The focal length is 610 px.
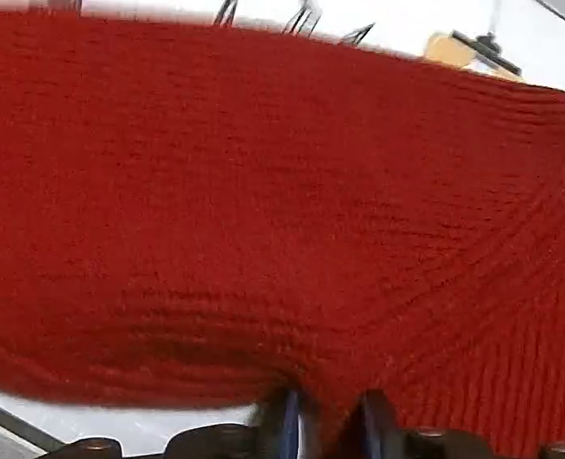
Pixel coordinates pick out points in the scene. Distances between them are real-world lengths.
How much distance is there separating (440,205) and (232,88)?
0.287 feet

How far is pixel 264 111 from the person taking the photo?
0.218 meters

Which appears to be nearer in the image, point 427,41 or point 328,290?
point 328,290

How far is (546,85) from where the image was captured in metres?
0.287

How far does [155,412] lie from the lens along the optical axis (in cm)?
17.1

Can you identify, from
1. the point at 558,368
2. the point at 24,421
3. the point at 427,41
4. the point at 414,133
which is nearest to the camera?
the point at 24,421

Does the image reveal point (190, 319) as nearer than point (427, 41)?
Yes

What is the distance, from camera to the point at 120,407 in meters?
0.170

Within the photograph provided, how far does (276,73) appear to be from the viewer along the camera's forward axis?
23.0 centimetres

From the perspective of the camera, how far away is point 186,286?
17.3 cm

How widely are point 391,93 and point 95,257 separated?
13.4cm

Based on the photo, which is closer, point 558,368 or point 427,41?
point 558,368

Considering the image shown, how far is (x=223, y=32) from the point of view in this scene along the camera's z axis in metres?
0.236

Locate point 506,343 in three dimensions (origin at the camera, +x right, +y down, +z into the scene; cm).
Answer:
(7.5, 3.8, 19.3)

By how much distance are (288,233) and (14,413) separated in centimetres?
10.2

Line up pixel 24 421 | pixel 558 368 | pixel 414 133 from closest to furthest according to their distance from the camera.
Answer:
pixel 24 421, pixel 558 368, pixel 414 133

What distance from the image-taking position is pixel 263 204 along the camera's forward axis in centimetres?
19.7

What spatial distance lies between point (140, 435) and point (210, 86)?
12.4 cm

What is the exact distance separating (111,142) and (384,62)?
120 mm

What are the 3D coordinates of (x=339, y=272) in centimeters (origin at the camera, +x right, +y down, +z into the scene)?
(1.8, 1.3, 18.9)

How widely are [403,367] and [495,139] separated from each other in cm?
11.2

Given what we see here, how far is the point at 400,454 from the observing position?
101 millimetres

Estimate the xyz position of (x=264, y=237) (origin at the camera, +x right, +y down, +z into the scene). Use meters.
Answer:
(-0.006, 0.002, 0.190)
